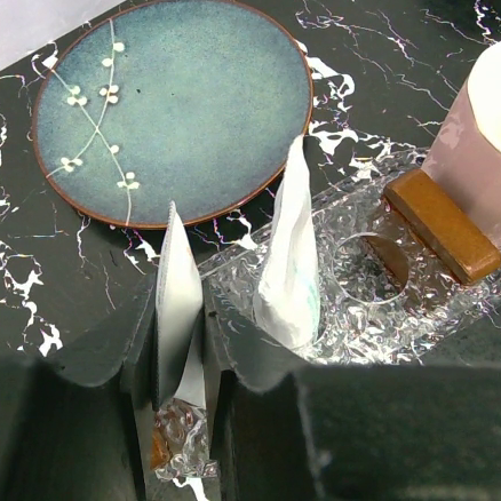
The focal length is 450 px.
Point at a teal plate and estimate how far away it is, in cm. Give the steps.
Pixel: (180, 101)
Edge pixels: (34, 130), (312, 94)
Size in the image = √((312 - 34)² + (130 - 94)²) = 280 px
Physical size ≈ 20.9 cm
Depth = focal length · physical size / size in the image = 450 · 20.9 / 280 = 33.6 cm
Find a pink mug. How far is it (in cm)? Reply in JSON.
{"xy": [487, 158], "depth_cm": 18.5}
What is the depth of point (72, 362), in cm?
7.6
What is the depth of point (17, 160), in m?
0.368
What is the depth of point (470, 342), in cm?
25.7
